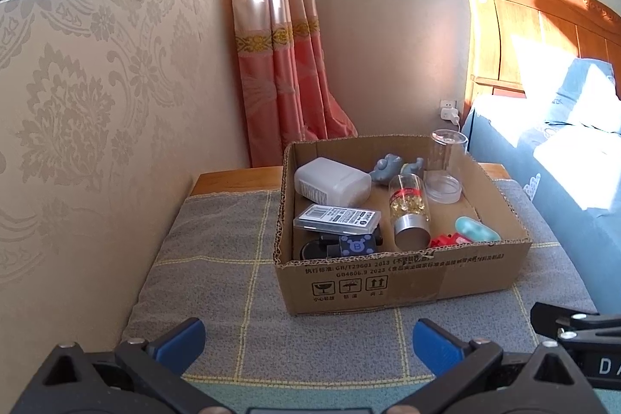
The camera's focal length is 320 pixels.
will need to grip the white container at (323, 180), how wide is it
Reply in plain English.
That'd be about 9.8 cm.
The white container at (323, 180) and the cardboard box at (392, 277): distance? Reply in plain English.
Best guess: 15.9 cm.
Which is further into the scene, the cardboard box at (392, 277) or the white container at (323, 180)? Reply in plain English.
The white container, it's more distant.
